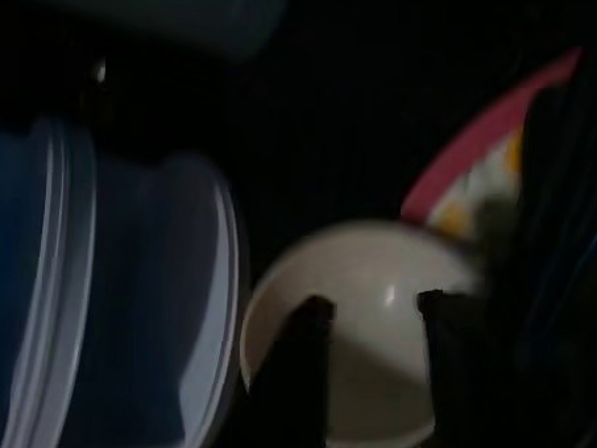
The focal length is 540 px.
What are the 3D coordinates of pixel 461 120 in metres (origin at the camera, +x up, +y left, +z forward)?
(0.040, -0.063, 0.204)

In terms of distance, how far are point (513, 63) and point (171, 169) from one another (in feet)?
0.825

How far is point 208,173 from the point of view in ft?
1.118

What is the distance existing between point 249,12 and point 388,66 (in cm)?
11.7

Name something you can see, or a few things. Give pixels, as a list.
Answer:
- small white bowl [351,341]

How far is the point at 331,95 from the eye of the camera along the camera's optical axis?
27.2 cm

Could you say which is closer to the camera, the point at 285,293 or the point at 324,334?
the point at 324,334

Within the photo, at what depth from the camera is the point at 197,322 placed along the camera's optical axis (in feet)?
1.052

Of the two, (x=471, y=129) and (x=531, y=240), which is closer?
(x=531, y=240)

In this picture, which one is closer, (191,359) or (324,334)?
(324,334)

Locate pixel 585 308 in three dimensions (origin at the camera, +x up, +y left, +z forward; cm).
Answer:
(-1.8, -6.0, 10.9)

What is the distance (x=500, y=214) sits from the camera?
6.52 inches

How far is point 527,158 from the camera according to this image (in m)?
0.145

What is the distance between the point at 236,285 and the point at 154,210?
115 mm

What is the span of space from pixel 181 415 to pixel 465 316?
0.871ft

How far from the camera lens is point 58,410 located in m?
0.259

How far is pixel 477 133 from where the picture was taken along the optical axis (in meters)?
0.172

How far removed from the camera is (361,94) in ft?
0.832
